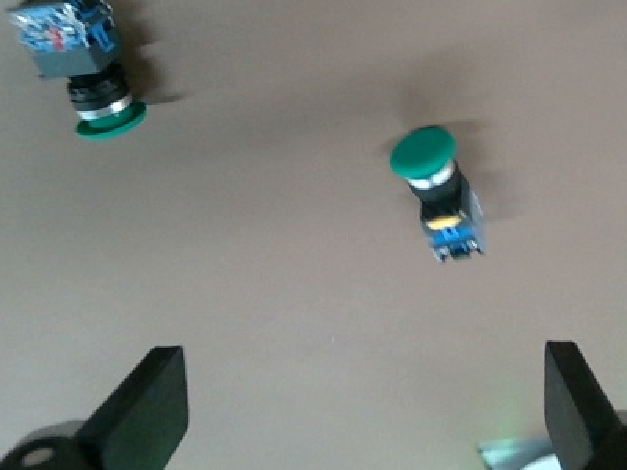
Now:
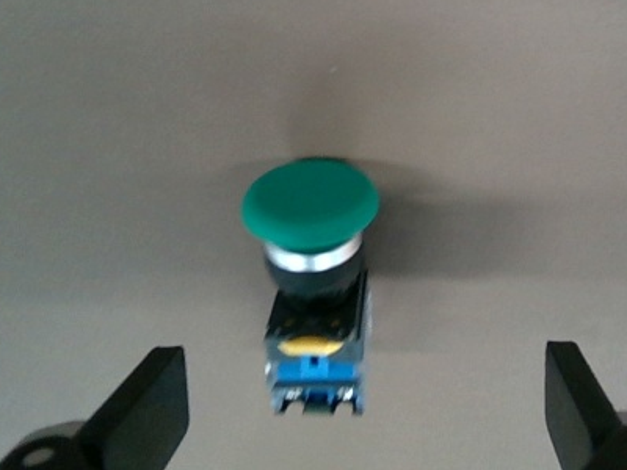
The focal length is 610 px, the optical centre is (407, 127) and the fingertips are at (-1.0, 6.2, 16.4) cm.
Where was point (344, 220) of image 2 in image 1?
[441, 157]
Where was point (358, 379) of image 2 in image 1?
[475, 236]
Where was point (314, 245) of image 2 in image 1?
[430, 173]
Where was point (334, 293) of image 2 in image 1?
[448, 194]
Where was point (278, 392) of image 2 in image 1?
[437, 251]
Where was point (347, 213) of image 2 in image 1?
[442, 154]
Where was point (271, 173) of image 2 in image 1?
[400, 142]
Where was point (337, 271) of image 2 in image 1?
[447, 183]
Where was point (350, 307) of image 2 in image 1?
[459, 199]
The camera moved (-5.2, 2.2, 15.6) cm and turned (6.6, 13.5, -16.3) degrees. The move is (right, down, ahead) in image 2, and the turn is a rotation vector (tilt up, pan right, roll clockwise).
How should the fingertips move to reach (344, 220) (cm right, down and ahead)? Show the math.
Match in image 1: (441, 157)
Lens distortion: small
Without the rotation = (441, 157) rotated by (-6.6, -13.5, 16.3) degrees = (277, 216)
Parallax in x = 277 - 344 = -67 px
Pixels from centre = 277 - 407 = -130 px
Depth = (focal length × move right - pixels from centre × move ahead) / parallax = (610 × (-5.2) - (-130) × 15.6) / (-67) = (-3172 - (-2028)) / (-67) = -1144 / (-67) = 17.1 cm
Right of the camera = (x - centre x) × depth / focal length = (344 - 407) × 17.1 / 610 = -1.8 cm
Down from the camera = (y - centre y) × depth / focal length = (220 - 127) × 17.1 / 610 = 2.6 cm
Offset = (right, down, depth) - fingertips = (-1.8, 2.6, 17.1) - (-1.0, 6.2, 16.4) = (-0.8, -3.6, 0.7) cm
Would the fingertips close on that exact spot? no
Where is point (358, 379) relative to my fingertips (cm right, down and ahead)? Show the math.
Match in image 1: (475, 236)
Lens distortion: small
Without the rotation = (475, 236) rotated by (-6.6, -13.5, 16.3) degrees = (287, 305)
Parallax in y = 305 - 379 = -74 px
Pixels from centre = 305 - 127 = 178 px
Depth = (focal length × move down - pixels from centre × move ahead) / parallax = (610 × 2.2 - 178 × 15.6) / (-74) = (1342 - 2776.8) / (-74) = -1434.8 / (-74) = 19.4 cm
Right of the camera = (x - centre x) × depth / focal length = (358 - 407) × 19.4 / 610 = -1.6 cm
Down from the camera = (y - centre y) × depth / focal length = (379 - 127) × 19.4 / 610 = 8.0 cm
Offset = (right, down, depth) - fingertips = (-1.6, 8.0, 19.4) - (-1.0, 6.2, 16.4) = (-0.6, 1.8, 3.0) cm
Would the fingertips close on that exact spot? no
